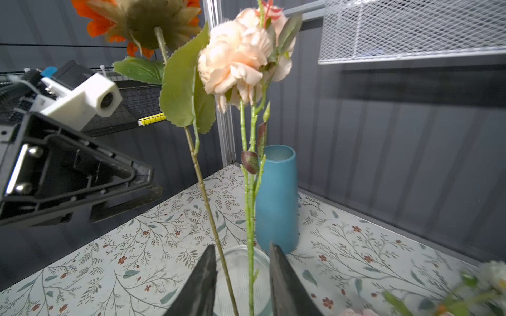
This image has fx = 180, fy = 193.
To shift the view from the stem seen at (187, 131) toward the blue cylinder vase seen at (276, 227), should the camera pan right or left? Right
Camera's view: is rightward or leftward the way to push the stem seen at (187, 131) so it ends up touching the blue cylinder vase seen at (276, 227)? Rightward
